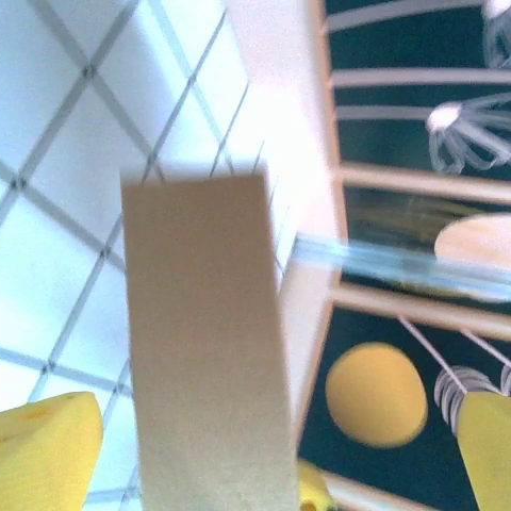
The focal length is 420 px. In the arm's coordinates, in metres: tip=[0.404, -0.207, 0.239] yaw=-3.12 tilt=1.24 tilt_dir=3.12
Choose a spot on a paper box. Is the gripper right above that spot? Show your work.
Paper box: at (204, 341)
Where the gripper would land: left of the image
Gap right in the image ≈ 0.037 m
Gap up in the image ≈ -0.020 m
Image right, in the arm's axes = (cos(yaw), sin(yaw)) = (cos(-3.12), sin(-3.12)) = (-1.000, -0.022)
Image up, in the arm's axes = (-sin(yaw), cos(yaw)) = (0.022, -1.000)
Move = gap right · image right + gap up · image up = 0.037 · (-1.000, -0.022) + (-0.020) · (0.022, -1.000) = (-0.037, 0.019) m
Target = tip + move = (0.404, -0.207) + (-0.037, 0.019) = (0.367, -0.188) m
Distance to move = √((-0.037)² + 0.019²) = 0.042 m
Lined up (within 0.02 m)? 0.042 ≥ 0.02, so no
